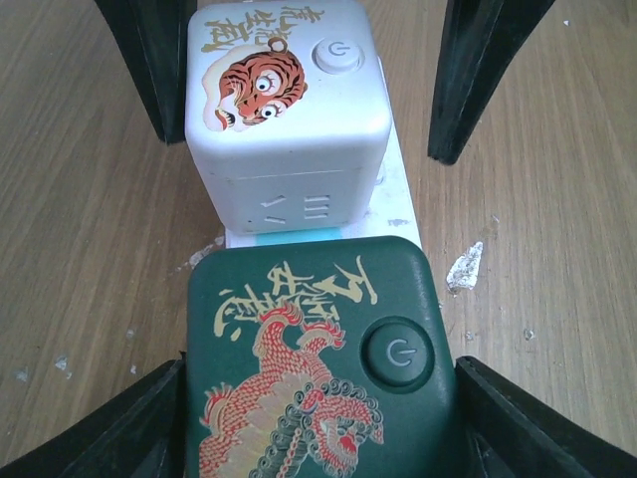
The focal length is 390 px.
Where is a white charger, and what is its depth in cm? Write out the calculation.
Pixel: (289, 110)
Edges: (185, 120), (391, 113)
Span in the image = √((391 − 185)² + (120 − 113)²) = 206 px
Physical span ≈ 5.5 cm
Distance = focal length × physical span / span in the image = 390 × 5.5 / 206 = 10.4 cm
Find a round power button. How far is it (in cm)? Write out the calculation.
Pixel: (336, 57)
Edges: (315, 56), (360, 56)
Span in the image = 360 − 315 = 45 px
Physical span ≈ 1.3 cm
Distance = focal length × physical span / span in the image = 390 × 1.3 / 45 = 11.3 cm
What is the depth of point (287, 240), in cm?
14.4
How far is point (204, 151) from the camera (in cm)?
10.2
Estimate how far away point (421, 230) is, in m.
0.192
